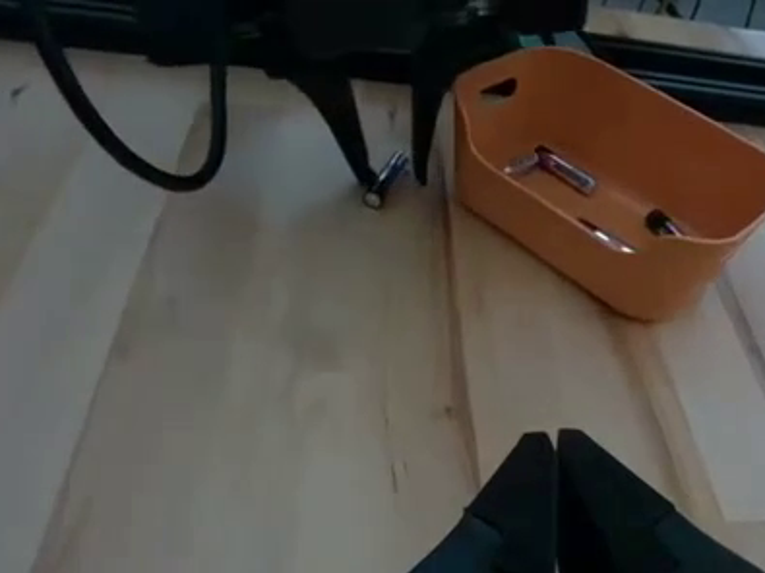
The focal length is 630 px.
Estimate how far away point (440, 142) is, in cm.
37.2
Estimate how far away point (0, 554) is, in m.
0.186
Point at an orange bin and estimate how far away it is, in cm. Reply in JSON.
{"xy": [669, 163], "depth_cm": 33.8}
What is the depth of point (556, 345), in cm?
28.1
